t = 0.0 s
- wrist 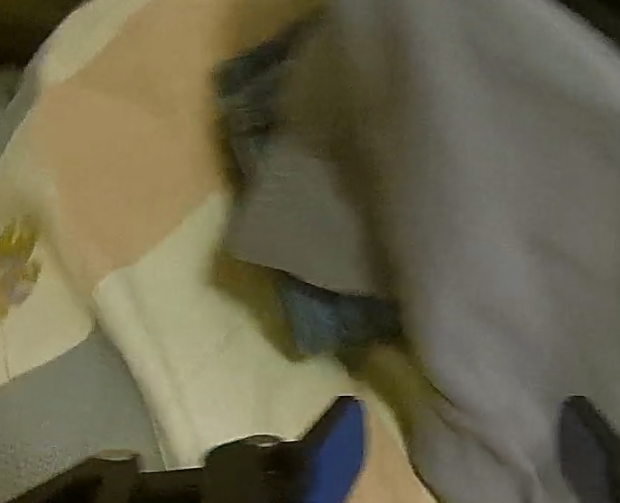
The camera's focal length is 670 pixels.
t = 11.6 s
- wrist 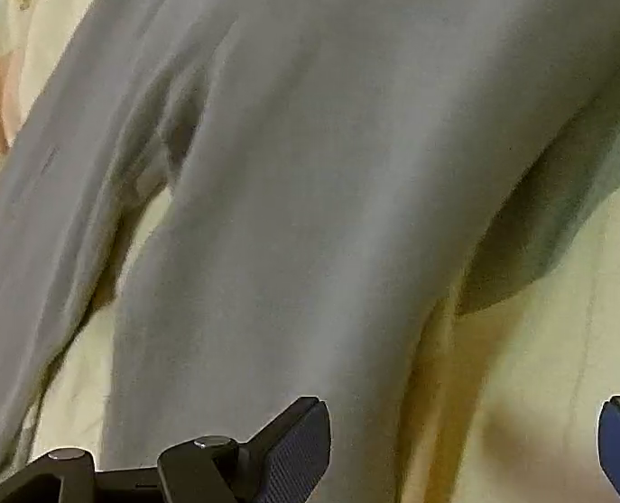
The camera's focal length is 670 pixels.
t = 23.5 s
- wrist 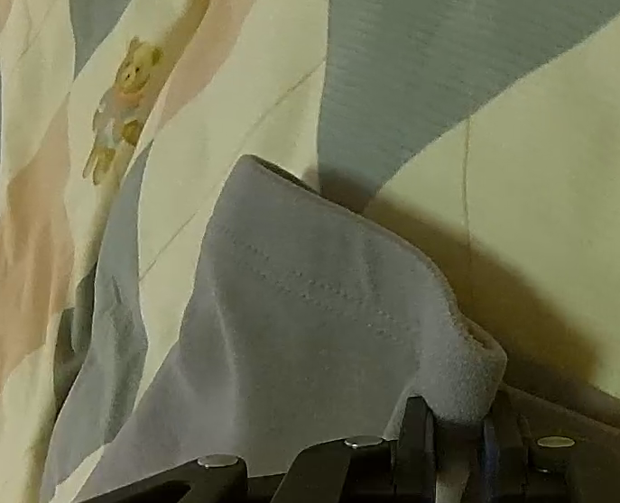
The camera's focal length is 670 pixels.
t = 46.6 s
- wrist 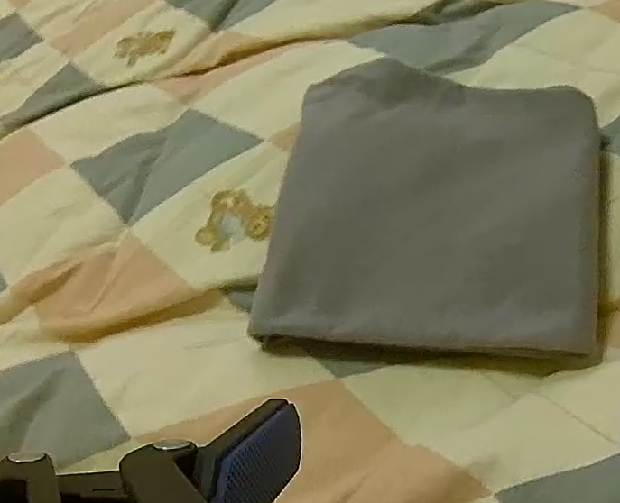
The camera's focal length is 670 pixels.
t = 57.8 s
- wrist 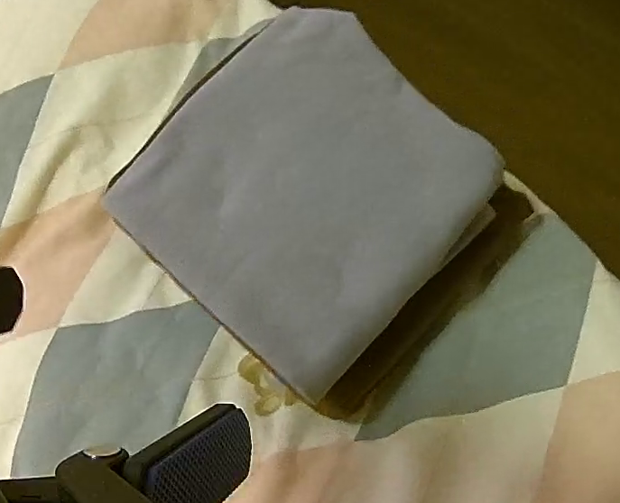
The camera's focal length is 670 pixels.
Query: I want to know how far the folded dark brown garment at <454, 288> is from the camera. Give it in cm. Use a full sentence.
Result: From the lens, the folded dark brown garment at <454, 288> is about 41.2 centimeters away.
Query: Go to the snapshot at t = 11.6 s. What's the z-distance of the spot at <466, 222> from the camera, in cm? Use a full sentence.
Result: The distance between the lens and the spot at <466, 222> is 19.7 centimeters.
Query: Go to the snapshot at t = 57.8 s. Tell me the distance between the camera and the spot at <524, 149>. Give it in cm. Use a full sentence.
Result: The picture puts the spot at <524, 149> at a depth of 115.7 centimeters.
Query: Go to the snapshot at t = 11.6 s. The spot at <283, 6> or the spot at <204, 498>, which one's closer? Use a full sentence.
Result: Between the spot at <204, 498> and the spot at <283, 6>, the lens is nearest to the spot at <204, 498>.
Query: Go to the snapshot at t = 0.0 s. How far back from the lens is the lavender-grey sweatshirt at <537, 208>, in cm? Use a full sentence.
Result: The lavender-grey sweatshirt at <537, 208> has a depth from the camera of 25.8 centimeters.
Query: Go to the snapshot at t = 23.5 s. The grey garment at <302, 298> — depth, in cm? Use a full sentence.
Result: The grey garment at <302, 298> has a depth from the camera of 17.6 centimeters.
